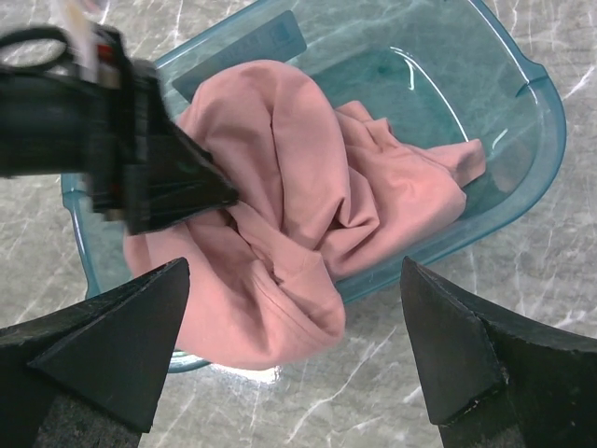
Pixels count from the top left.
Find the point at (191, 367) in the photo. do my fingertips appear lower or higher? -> Higher
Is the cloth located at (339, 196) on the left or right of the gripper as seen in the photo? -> right
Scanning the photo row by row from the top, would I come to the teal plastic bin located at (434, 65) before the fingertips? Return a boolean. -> True
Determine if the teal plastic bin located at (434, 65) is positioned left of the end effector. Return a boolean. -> False
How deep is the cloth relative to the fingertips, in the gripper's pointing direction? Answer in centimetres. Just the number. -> 9.2
